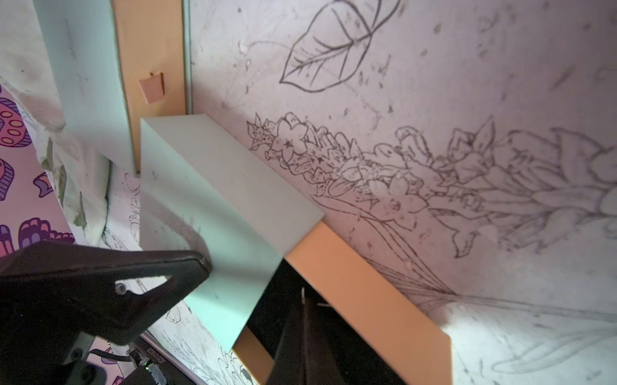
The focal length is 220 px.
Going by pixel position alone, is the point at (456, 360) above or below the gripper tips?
The point at (456, 360) appears below the gripper tips in the photo.
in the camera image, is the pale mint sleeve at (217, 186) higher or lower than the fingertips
The pale mint sleeve at (217, 186) is higher in the camera image.
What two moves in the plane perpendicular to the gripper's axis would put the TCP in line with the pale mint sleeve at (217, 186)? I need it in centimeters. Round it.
It's 4 cm left and 5 cm up in the gripper's frame.
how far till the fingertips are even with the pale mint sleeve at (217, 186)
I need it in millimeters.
Approximately 17 mm.
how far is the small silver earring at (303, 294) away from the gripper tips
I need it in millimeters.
approx 7 mm
